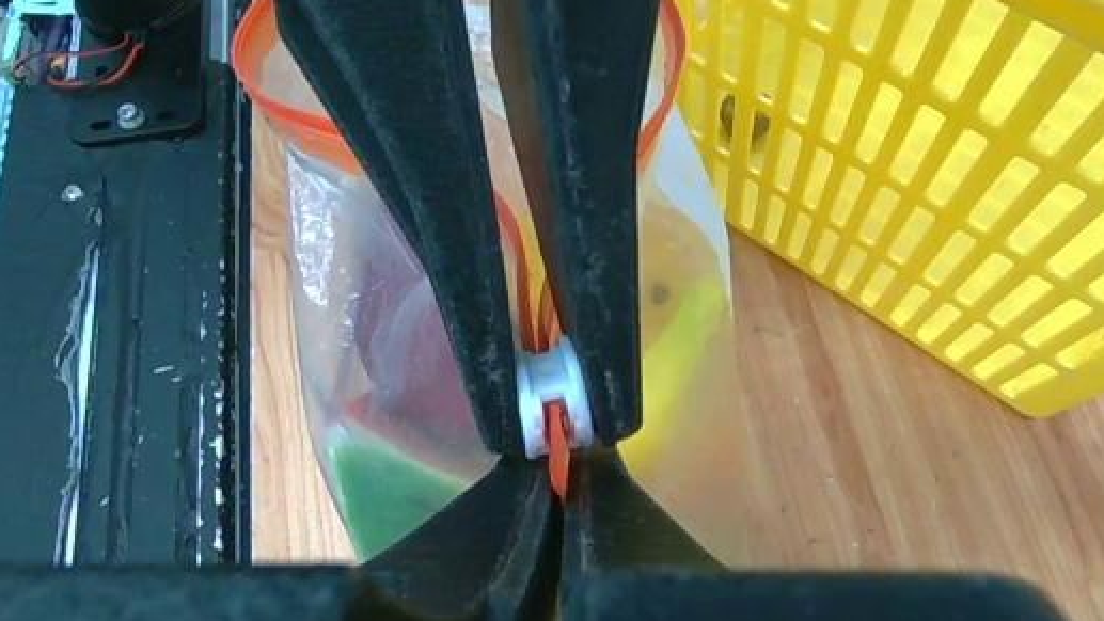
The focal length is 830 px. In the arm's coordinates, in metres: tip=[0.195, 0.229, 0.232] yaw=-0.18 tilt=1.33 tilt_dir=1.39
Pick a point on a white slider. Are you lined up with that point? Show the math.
White slider: pixel (549, 385)
Spot straight below the gripper: (568, 428)
Error right in the image ≈ -0.003 m
Error up in the image ≈ -0.009 m, ignoring height (the point only appears above the landing spot because of the viewpoint)
Image right, in the arm's axes = (cos(yaw), sin(yaw)) = (cos(-0.18), sin(-0.18)) = (0.984, -0.179)
Image up, in the arm's axes = (-sin(yaw), cos(yaw)) = (0.179, 0.984)
Move = error right · image right + error up · image up = -0.003 · (0.984, -0.179) + (-0.009) · (0.179, 0.984) = (-0.005, -0.008) m
Goal = tip + move = (0.195, 0.229) + (-0.005, -0.008) = (0.190, 0.221) m
Distance to move = √((-0.005)² + (-0.008)²) = 0.009 m
Lined up (within 0.02 m)? 0.009 < 0.02, so yes
